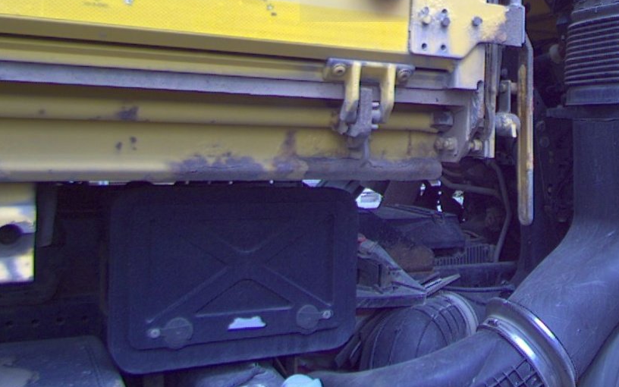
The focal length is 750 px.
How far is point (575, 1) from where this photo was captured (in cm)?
175

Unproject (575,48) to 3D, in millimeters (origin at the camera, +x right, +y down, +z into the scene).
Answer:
(586, -307, 1566)

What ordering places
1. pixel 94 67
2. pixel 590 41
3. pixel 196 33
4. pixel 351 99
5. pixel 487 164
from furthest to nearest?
pixel 487 164 → pixel 590 41 → pixel 196 33 → pixel 351 99 → pixel 94 67

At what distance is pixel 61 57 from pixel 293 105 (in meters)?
0.44

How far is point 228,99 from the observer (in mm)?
1183

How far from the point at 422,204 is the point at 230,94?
7.13ft

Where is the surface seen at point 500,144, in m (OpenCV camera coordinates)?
(0.61, -0.15, 2.35)

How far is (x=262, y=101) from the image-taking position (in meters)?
1.21

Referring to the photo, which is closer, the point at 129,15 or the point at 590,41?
the point at 129,15

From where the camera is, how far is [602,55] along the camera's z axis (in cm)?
151

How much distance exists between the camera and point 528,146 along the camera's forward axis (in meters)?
2.02

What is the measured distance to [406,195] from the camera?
3.03 meters

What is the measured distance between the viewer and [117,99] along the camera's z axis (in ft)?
3.52

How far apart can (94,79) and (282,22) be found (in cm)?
46

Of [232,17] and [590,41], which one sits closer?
[232,17]

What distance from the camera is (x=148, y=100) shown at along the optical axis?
1.09 m

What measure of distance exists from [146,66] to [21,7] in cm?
25

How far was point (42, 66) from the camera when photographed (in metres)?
1.32

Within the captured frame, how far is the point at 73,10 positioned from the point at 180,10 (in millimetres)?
175

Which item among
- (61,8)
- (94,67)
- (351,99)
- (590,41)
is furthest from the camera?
(590,41)

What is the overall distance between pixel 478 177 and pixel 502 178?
9.7 inches

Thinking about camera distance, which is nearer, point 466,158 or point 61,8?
point 61,8

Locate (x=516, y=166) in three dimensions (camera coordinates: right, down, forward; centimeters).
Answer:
(62, -7, 219)
